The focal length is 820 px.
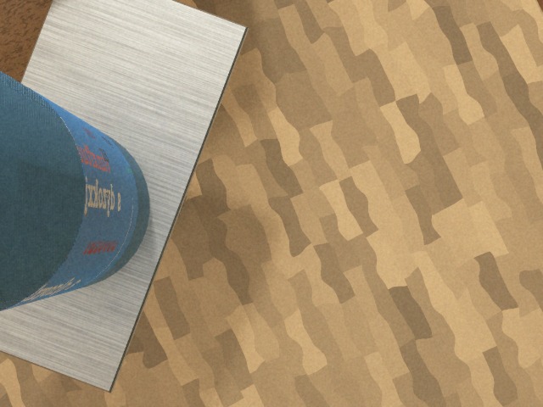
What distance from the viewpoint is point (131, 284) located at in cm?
44.3

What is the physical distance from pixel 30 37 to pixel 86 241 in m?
0.291

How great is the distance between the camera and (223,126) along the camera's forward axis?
0.609 m

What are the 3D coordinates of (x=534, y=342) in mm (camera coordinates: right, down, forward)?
(194, 103, 604)

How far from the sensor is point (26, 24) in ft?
1.735

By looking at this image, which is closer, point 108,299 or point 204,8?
point 108,299

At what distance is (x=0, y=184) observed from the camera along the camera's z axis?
20.7 cm

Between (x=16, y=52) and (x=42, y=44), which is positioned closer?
(x=42, y=44)

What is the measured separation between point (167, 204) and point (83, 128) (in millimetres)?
120

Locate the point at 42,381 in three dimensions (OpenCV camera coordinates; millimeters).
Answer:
(-168, 131, 602)

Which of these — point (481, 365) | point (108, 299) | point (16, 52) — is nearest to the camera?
point (108, 299)

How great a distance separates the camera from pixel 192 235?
1.989 feet

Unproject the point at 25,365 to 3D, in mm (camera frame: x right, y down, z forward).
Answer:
(-180, 119, 603)

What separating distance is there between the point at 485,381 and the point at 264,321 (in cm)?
16.8

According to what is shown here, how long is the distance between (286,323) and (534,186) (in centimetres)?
21.0

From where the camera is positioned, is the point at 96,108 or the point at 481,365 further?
the point at 481,365

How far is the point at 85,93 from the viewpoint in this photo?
447mm

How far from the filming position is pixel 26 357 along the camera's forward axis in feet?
1.448

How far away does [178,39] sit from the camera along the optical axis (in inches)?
17.63

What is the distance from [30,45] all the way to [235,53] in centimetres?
18.8

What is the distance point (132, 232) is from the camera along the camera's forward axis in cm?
40.3

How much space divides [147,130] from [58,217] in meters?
0.194

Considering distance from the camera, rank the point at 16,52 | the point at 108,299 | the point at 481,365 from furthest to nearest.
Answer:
1. the point at 481,365
2. the point at 16,52
3. the point at 108,299
